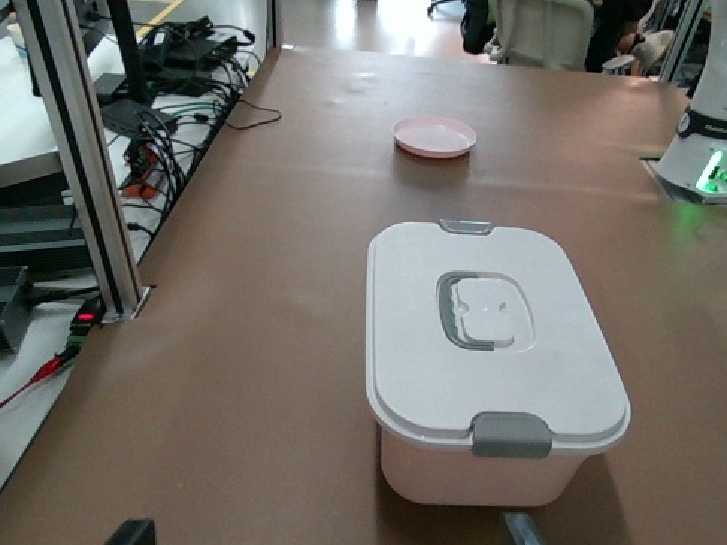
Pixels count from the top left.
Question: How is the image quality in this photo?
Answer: It is a bit soft and grainy, but the main objects are easy to make out.

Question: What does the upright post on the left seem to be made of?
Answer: Metal, probably aluminum

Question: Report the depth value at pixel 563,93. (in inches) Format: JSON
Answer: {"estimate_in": 64}

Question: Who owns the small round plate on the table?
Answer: Can't tell from the photo

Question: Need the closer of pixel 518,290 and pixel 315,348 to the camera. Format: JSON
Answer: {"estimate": "pixel 518,290"}

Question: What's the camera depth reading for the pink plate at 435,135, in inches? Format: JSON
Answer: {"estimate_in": 50}

